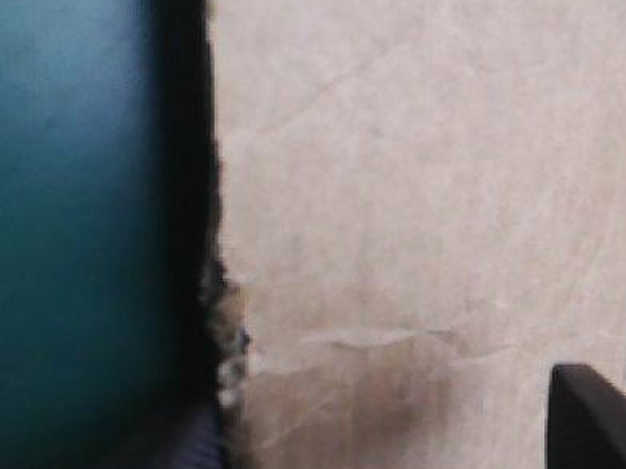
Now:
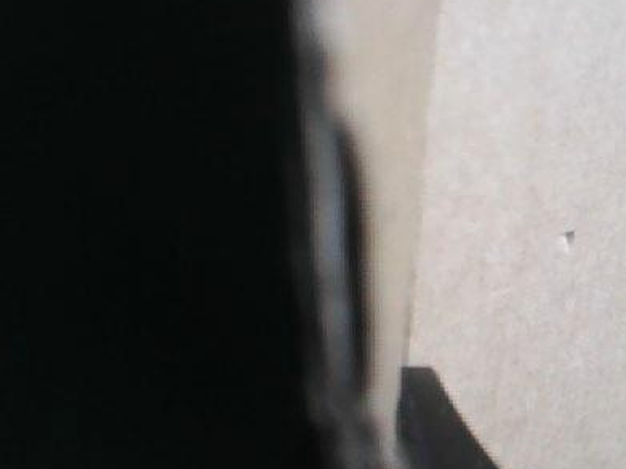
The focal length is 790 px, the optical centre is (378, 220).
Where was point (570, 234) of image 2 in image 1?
out of view
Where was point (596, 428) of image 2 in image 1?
out of view
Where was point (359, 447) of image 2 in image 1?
on the gripper
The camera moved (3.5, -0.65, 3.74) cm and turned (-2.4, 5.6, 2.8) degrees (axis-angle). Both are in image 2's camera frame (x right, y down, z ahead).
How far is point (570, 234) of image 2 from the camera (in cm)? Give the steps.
In image 1: out of view, so can't triangulate
Depth ≈ 17.1 cm
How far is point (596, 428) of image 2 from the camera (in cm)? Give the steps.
In image 1: out of view, so can't triangulate
Depth ≈ 20.4 cm
